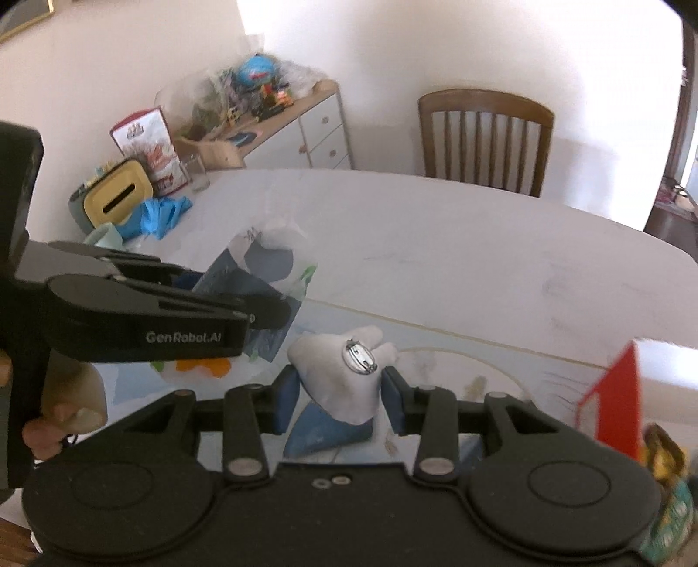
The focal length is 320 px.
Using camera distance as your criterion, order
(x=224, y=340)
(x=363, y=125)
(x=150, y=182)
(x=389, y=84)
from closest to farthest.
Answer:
(x=224, y=340) → (x=150, y=182) → (x=389, y=84) → (x=363, y=125)

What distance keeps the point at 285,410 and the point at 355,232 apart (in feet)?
1.230

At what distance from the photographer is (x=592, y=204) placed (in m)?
0.924

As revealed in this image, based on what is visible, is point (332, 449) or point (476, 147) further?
point (476, 147)

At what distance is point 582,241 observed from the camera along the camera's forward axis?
366 mm

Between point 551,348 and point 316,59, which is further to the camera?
point 316,59

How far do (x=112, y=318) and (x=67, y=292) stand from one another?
0.019 m

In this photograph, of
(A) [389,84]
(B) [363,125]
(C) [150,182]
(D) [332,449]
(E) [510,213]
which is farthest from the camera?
(B) [363,125]

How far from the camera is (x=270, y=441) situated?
275 millimetres

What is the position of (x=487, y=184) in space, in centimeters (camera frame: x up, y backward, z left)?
(40.4, -102.4, -51.4)

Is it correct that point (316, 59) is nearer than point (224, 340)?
No

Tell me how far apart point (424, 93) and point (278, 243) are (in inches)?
41.39

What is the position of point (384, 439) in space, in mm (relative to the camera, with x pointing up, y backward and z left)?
(-121, -260, -36)

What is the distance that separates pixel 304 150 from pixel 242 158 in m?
0.286

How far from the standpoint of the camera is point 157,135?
1.907 feet

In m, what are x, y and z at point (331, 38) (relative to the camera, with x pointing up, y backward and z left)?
(0.911, -0.871, 0.041)

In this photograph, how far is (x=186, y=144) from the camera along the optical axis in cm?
68.4

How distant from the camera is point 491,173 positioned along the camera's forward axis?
0.990m

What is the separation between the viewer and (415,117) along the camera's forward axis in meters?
1.010

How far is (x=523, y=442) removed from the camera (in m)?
0.060

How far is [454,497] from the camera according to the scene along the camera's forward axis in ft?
0.157

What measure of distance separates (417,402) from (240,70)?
125.9cm

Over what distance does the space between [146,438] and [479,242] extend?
0.419m
